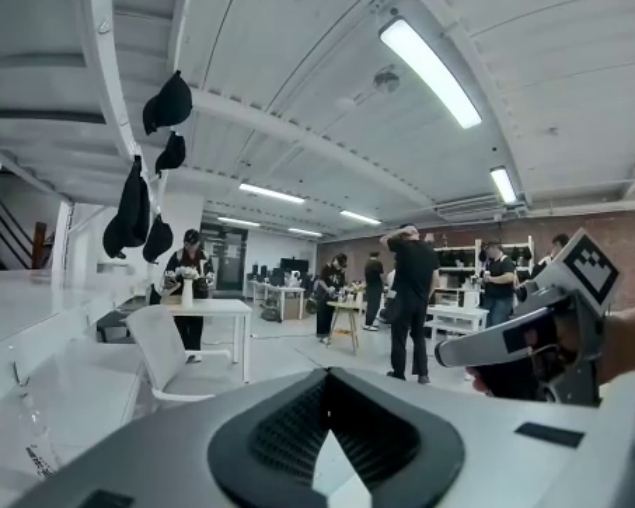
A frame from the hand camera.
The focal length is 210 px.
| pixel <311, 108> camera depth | 2.1 m |
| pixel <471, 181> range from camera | 3.0 m |
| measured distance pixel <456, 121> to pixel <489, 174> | 1.4 m |
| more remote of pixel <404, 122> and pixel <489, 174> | Pixel <489, 174> |
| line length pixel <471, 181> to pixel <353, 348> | 3.3 m |
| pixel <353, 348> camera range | 2.9 m |
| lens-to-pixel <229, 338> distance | 3.0 m |
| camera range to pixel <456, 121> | 1.9 m |
